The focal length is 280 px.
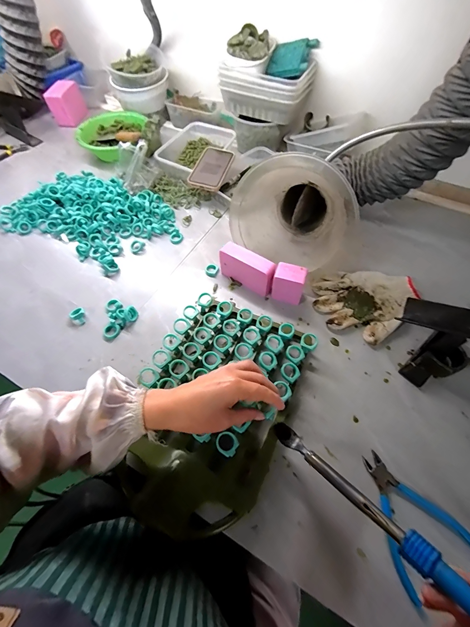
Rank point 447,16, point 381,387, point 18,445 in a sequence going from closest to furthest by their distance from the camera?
point 18,445, point 381,387, point 447,16

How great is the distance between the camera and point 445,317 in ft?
1.421

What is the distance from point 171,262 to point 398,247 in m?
0.492

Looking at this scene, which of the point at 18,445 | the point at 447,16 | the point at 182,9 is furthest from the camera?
the point at 182,9

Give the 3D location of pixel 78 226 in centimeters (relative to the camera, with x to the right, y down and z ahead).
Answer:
(-35.6, -19.8, 64.2)

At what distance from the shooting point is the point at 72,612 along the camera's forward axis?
0.710ft

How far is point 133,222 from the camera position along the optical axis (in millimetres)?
653

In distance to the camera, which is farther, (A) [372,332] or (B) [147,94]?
(B) [147,94]

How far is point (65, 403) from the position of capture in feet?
0.995

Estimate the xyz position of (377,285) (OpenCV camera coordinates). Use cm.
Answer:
(27.7, -5.5, 55.0)

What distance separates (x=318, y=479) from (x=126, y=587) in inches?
9.98

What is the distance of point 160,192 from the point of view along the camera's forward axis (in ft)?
2.326

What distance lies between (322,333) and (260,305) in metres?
0.125

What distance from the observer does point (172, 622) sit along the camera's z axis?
0.857 ft

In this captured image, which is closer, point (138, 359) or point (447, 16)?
point (138, 359)

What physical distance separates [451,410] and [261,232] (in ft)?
1.477

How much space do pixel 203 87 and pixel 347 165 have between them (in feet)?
2.081

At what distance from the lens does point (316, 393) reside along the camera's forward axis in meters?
0.452

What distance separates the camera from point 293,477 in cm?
38.9

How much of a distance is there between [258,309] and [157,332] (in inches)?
7.57

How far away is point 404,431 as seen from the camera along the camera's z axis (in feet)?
1.394

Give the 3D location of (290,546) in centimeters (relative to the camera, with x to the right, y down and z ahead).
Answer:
(7.0, 29.3, 35.6)

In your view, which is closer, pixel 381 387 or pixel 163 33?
pixel 381 387
